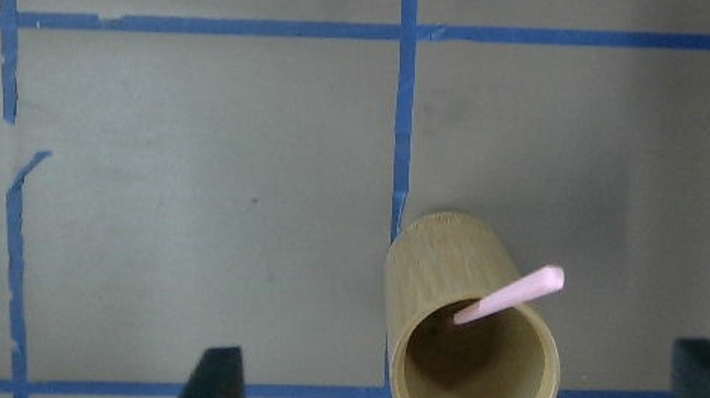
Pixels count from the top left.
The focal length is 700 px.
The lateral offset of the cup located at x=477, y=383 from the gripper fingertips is 0.029 meters right.
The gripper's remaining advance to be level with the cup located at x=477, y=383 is 0.214 meters.
